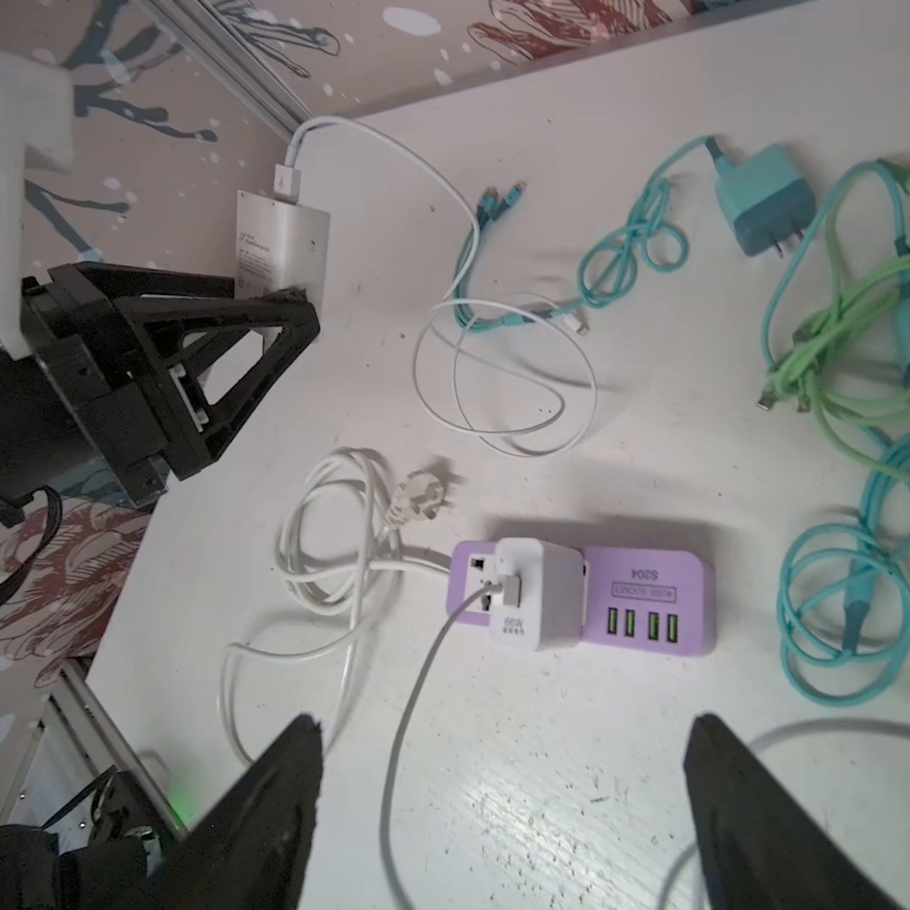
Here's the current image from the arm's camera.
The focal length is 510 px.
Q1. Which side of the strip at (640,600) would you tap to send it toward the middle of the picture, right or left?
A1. right

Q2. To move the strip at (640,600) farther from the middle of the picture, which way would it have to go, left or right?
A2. right

